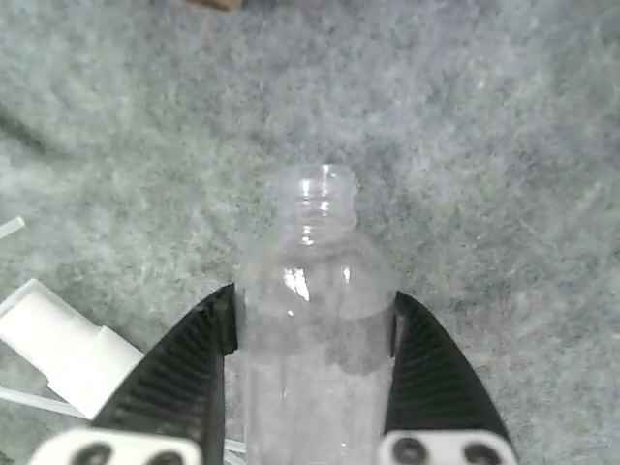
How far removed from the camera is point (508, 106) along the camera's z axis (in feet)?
0.42

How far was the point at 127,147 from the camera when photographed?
4.94 inches

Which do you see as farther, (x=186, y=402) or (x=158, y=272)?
(x=158, y=272)

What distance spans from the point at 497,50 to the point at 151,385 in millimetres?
121

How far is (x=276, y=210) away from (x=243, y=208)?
0.035ft

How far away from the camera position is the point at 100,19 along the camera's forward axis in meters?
0.11

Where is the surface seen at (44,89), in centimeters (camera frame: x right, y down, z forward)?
(-7.4, -3.9, 11.8)

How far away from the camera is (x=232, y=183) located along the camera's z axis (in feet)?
0.43

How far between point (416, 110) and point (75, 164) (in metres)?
0.10

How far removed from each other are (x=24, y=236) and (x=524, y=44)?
15.6 cm

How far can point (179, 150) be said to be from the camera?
12.6cm

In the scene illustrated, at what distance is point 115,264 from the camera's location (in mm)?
137

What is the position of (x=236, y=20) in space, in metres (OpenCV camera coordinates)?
(-0.021, -0.055, 0.113)

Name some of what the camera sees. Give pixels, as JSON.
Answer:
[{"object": "clear open-necked bottle", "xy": [316, 292]}]

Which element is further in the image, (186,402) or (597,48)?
(597,48)

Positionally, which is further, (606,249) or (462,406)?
(606,249)

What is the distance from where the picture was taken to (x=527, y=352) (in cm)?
15.5

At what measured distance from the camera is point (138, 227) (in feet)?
0.44
